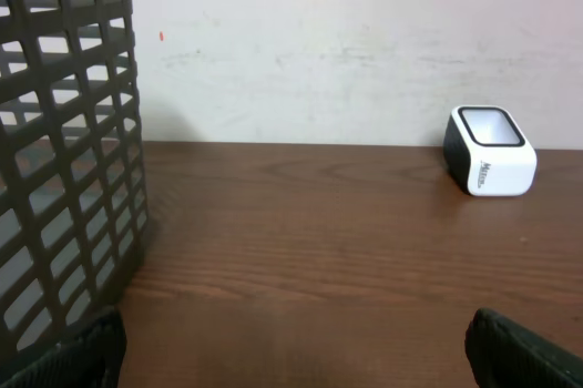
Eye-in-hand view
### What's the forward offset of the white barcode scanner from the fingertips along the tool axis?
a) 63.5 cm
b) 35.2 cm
b

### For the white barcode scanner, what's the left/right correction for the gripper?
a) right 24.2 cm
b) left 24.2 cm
a

